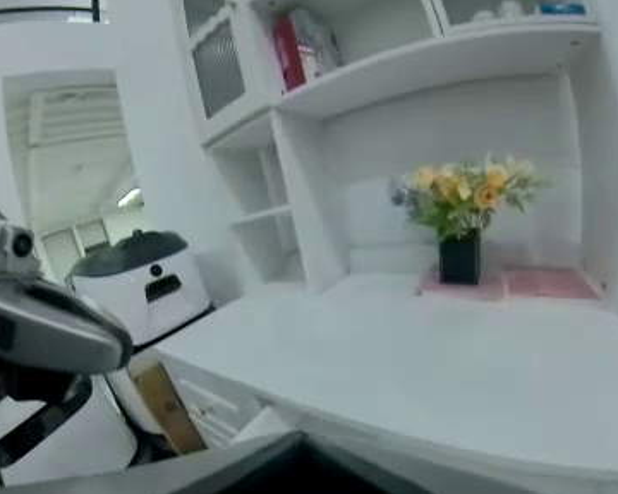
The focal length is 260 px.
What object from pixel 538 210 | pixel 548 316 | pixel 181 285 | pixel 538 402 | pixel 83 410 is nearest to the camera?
pixel 538 402

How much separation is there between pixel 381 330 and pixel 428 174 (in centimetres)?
30.8

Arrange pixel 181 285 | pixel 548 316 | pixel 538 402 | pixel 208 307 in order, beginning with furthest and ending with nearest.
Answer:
pixel 208 307
pixel 181 285
pixel 548 316
pixel 538 402

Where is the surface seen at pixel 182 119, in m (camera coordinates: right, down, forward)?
(-0.609, -0.655, 1.203)

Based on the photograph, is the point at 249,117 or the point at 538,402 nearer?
the point at 538,402

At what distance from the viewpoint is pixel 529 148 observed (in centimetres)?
54.8

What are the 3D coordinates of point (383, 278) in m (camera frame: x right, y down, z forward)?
(0.227, 0.091, 0.766)

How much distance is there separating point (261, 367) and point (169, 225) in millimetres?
1410

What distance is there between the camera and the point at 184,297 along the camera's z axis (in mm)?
1075

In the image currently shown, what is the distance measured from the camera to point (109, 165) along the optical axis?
3.46m

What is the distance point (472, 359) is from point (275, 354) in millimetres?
342

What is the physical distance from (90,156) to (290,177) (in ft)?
12.35

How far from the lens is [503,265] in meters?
0.63

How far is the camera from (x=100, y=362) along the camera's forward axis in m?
0.10

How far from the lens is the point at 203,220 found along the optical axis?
130.7 centimetres

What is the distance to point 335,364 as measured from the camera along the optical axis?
38.3cm

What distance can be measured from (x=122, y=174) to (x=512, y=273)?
5.20 m

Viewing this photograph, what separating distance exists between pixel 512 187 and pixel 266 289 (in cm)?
75.7

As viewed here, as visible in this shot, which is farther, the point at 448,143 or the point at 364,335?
the point at 448,143

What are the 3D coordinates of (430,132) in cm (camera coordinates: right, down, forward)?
(32.8, -32.8, 68.3)

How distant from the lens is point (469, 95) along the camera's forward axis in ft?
1.97

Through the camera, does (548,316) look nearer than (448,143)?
Yes

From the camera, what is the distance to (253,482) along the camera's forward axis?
63mm
